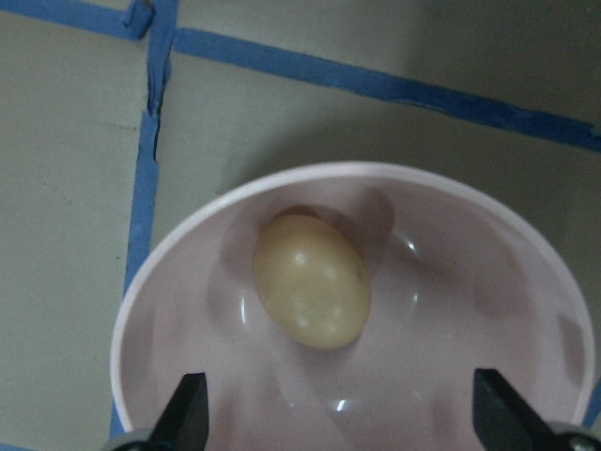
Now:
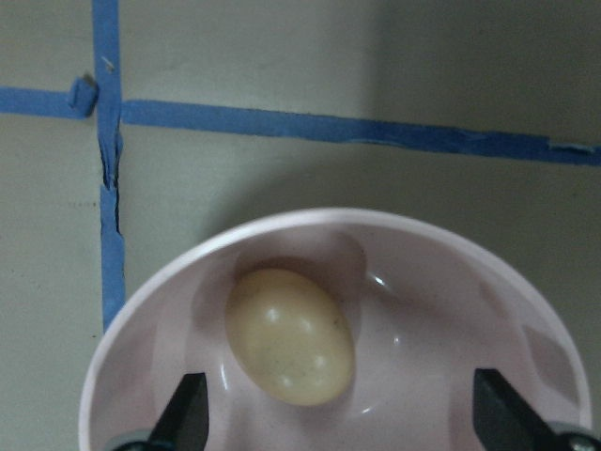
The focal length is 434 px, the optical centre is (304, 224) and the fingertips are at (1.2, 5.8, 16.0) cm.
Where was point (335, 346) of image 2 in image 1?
[354, 296]
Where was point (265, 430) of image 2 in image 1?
[272, 365]
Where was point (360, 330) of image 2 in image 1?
[377, 285]
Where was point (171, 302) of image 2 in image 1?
[201, 240]
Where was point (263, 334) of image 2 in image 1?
[287, 276]
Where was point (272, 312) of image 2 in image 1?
[299, 257]
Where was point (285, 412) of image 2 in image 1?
[295, 351]
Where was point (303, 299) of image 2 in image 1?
[329, 248]
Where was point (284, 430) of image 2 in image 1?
[289, 368]
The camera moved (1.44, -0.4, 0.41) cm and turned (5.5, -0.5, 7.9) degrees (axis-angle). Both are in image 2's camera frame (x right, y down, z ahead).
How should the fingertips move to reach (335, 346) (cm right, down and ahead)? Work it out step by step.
Match in image 1: (354, 296)
Lens distortion: small
With the camera's turn undone = (354, 296) rotated by (-5.5, 0.5, -7.9) degrees = (371, 332)
Parallax in x = 371 − 335 = 36 px
Pixels from centre = 371 − 304 = 67 px
Depth = (focal length × move right − pixels from centre × move ahead) ÷ parallax = (434 × 1.44 − 67 × 0.41) ÷ 36 = (624.96 − 27.47) ÷ 36 = 597.49 ÷ 36 = 16.6 cm
Right of the camera = (x − centre x) × depth ÷ focal length = (335 − 304) × 16.6 ÷ 434 = 1.2 cm
Down from the camera = (y − centre y) × depth ÷ focal length = (346 − 224) × 16.6 ÷ 434 = 4.7 cm
Offset = (right, down, depth) − fingertips = (1.2, 4.7, 16.6) − (1.2, 5.8, 16.0) = (0.0, -1.1, 0.6) cm
Would closing now pinch that exact spot? maybe
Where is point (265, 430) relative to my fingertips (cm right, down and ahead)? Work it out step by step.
Match in image 1: (272, 365)
Lens distortion: small
With the camera's turn undone = (272, 365) rotated by (-5.5, 0.5, -7.9) degrees = (298, 415)
Parallax in x = 298 − 265 = 33 px
Pixels from centre = 298 − 304 = -6 px
Depth = (focal length × move right − pixels from centre × move ahead) ÷ parallax = (434 × 1.44 − (-6) × 0.41) ÷ 33 = (624.96 − (-2.46)) ÷ 33 = 627.42 ÷ 33 = 19.0 cm
Right of the camera = (x − centre x) × depth ÷ focal length = (265 − 304) × 19.0 ÷ 434 = -1.7 cm
Down from the camera = (y − centre y) × depth ÷ focal length = (430 − 224) × 19.0 ÷ 434 = 9.0 cm
Offset = (right, down, depth) − fingertips = (-1.7, 9.0, 19.0) − (1.2, 5.8, 16.0) = (-2.9, 3.2, 3.0) cm
Would closing now pinch that exact spot? no
